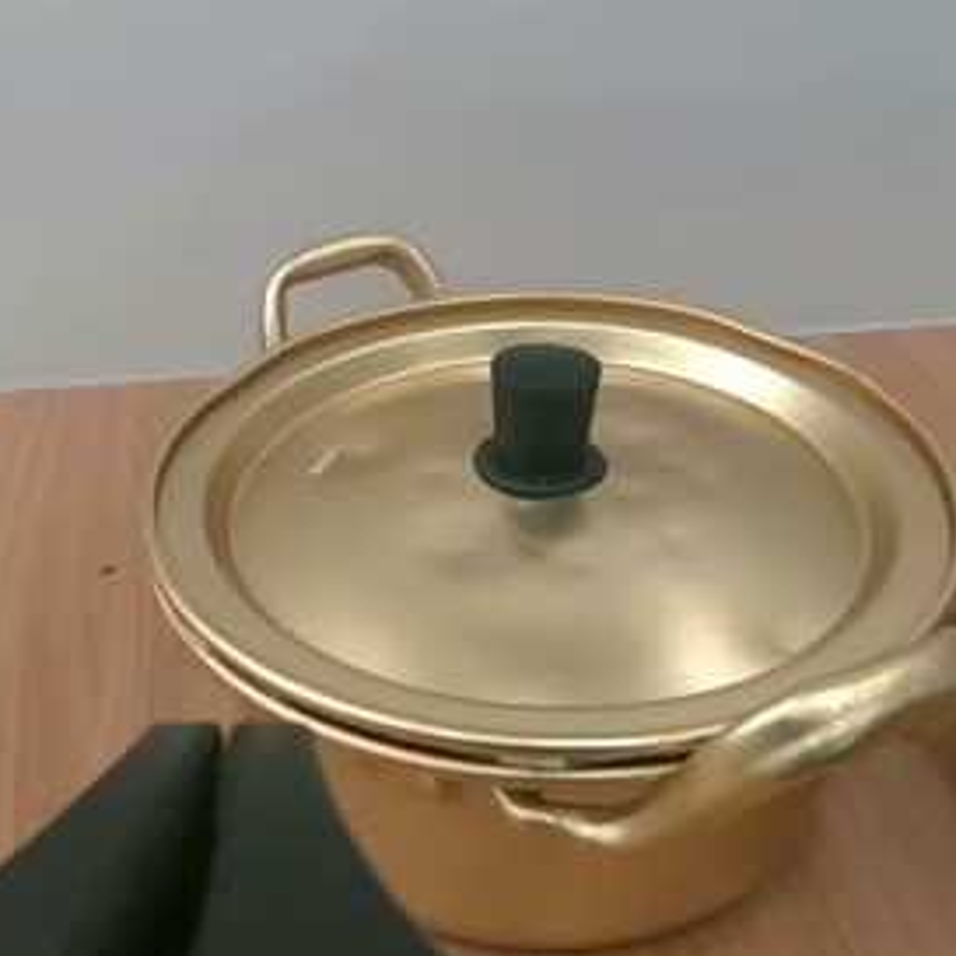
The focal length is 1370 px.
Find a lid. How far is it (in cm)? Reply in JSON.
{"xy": [562, 544], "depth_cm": 26.4}
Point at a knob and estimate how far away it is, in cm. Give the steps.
Location: (544, 421)
Endpoints: (541, 344), (541, 502)
Size in the image = 502 − 344 = 158 px
Actual size ≈ 3.2 cm
Depth = focal length × actual size ÷ size in the image = 1370 × 3.2 ÷ 158 = 27.7 cm
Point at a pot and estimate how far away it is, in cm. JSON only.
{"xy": [579, 859], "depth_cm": 24.3}
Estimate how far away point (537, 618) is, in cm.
25.0
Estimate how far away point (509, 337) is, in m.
0.35
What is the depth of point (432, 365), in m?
0.35
